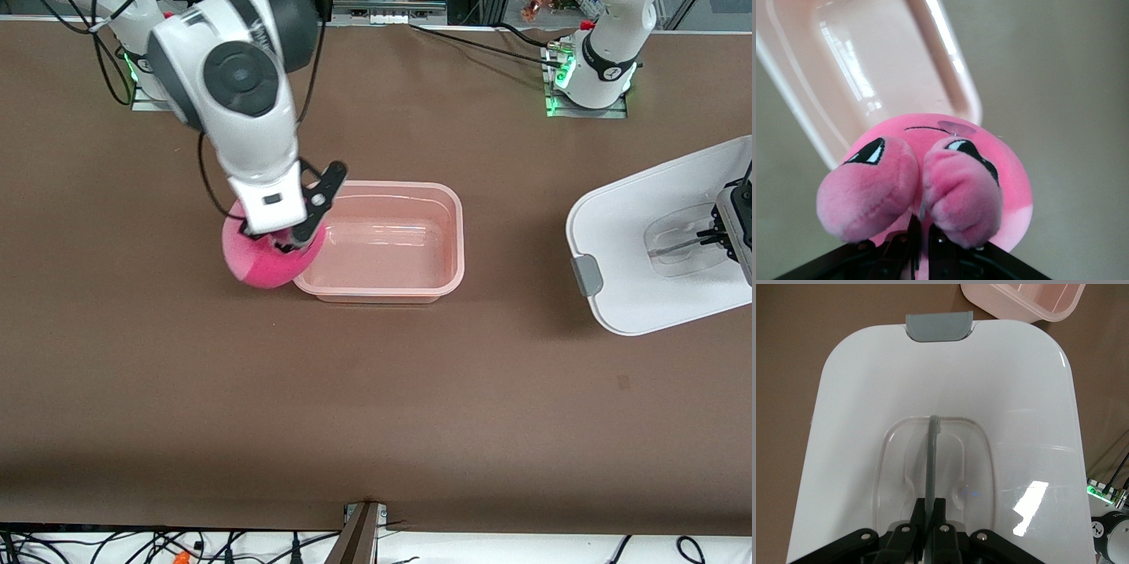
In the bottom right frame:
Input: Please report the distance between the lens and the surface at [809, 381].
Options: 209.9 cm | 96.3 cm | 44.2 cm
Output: 44.2 cm
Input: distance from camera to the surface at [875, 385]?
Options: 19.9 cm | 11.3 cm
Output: 19.9 cm
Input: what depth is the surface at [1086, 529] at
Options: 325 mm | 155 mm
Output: 155 mm
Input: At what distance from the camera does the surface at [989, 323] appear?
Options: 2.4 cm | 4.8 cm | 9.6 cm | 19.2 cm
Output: 19.2 cm
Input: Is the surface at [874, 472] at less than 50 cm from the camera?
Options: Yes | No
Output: Yes
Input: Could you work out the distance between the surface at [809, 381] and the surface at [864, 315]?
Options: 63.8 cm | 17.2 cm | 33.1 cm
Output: 17.2 cm
